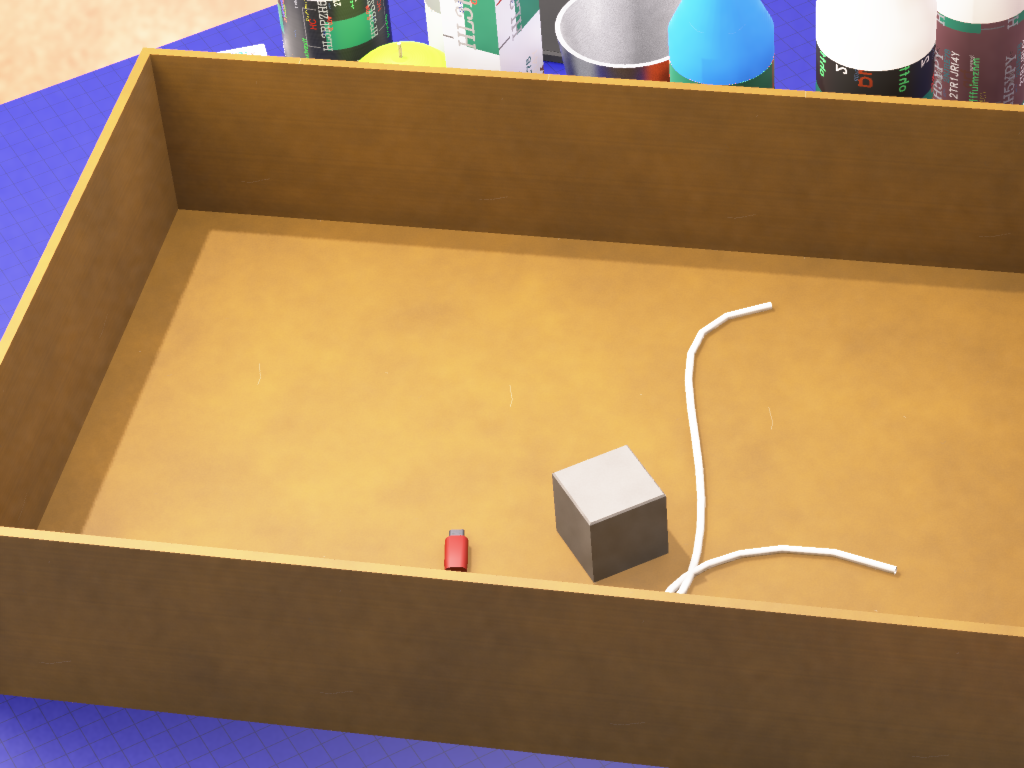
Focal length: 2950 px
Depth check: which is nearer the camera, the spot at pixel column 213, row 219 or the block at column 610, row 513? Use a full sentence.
Of the block at column 610, row 513 and the spot at pixel column 213, row 219, the one nearer the lens is the block at column 610, row 513.

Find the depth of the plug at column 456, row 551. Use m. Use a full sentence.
The camera depth at the plug at column 456, row 551 is 1.56 m.

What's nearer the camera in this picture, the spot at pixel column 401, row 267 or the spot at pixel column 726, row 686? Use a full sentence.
In this photo, of the spot at pixel column 401, row 267 and the spot at pixel column 726, row 686, the one closer to the camera is the spot at pixel column 726, row 686.

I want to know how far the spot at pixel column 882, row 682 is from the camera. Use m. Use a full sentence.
In this image, the depth of the spot at pixel column 882, row 682 is roughly 1.38 m.

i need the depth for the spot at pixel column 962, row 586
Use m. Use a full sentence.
The spot at pixel column 962, row 586 appears at a camera distance of 1.53 m.

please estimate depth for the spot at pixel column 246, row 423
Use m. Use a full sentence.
The spot at pixel column 246, row 423 lies at roughly 1.66 m from the camera.

